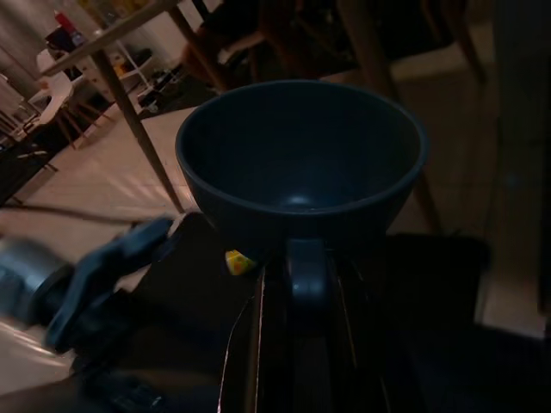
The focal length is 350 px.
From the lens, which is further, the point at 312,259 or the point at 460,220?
the point at 460,220

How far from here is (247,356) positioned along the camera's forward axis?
0.070 m

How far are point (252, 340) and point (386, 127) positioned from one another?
109 millimetres

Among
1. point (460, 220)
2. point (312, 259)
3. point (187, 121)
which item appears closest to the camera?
point (312, 259)

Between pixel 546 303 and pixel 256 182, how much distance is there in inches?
29.13

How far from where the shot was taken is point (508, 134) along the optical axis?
91.2cm

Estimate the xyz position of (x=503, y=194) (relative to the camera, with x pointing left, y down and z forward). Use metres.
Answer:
(-0.576, -0.017, 0.872)

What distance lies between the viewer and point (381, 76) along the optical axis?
2.123 feet

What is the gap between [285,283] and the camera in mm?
87

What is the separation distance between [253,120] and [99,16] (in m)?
1.047

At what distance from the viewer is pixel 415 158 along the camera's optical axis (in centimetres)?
12.0

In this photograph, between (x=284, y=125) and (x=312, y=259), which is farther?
(x=284, y=125)

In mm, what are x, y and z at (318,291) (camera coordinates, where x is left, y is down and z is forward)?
(-11, 23, 89)

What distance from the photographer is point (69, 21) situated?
3.376 feet

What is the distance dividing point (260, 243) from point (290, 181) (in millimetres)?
73

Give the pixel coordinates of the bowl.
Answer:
(301, 154)

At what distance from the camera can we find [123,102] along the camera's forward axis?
121.5cm

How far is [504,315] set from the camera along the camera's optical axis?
0.676 meters
